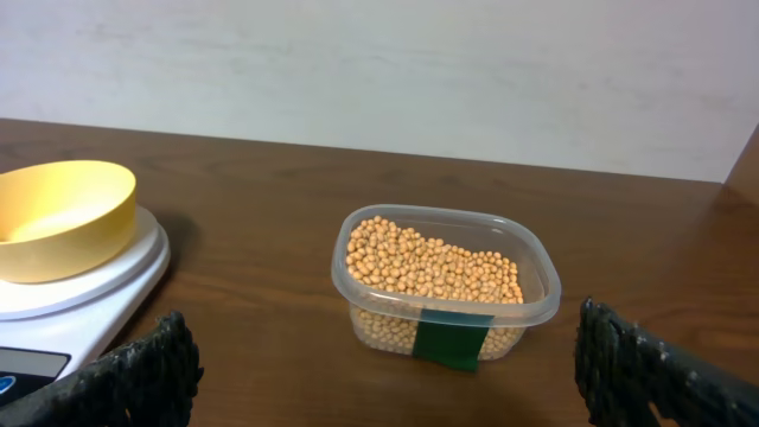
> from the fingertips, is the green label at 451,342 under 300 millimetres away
yes
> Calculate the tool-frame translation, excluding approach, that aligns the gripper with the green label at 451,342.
52 millimetres right and 123 millimetres down
